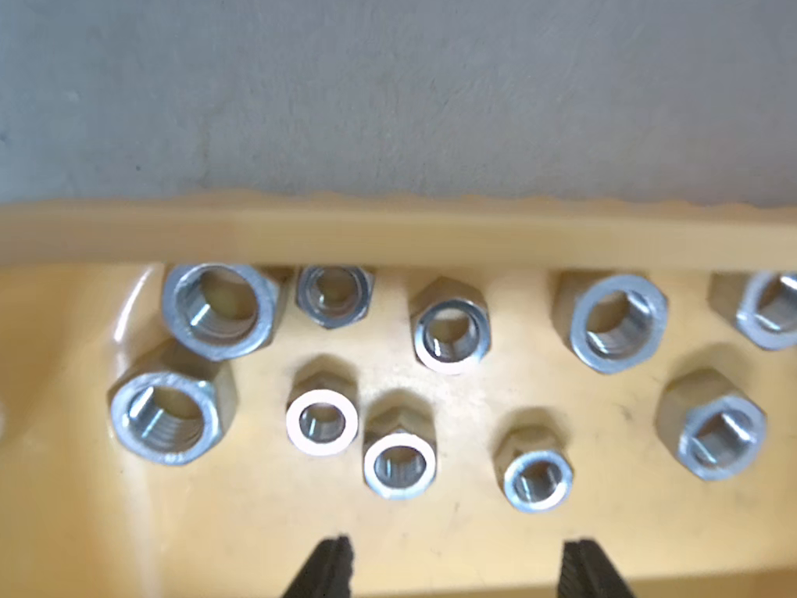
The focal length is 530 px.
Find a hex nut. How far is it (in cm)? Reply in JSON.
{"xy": [223, 299], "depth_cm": 11.9}
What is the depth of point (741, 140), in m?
0.125
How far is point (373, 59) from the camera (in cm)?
10.9
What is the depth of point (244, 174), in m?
0.114
